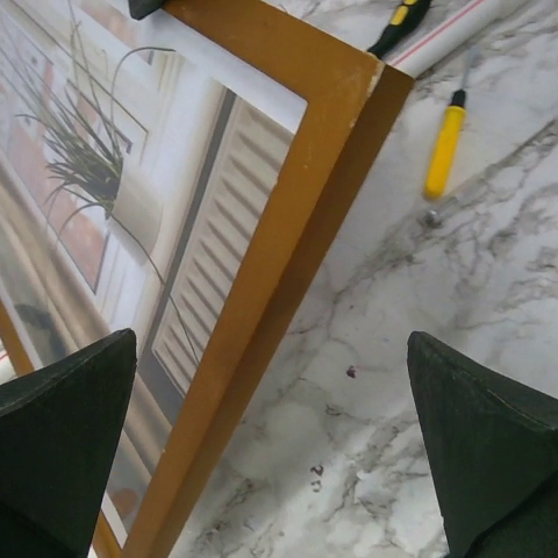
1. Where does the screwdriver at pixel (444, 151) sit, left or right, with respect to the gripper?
Right.
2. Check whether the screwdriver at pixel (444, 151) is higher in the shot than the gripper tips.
Yes.
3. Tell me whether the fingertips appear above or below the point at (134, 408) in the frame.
Above.
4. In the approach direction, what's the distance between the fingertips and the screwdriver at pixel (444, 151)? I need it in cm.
About 24.8 cm.
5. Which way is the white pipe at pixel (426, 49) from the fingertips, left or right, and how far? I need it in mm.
Right: 125 mm.
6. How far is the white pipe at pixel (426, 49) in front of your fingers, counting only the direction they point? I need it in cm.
About 33.5 cm.
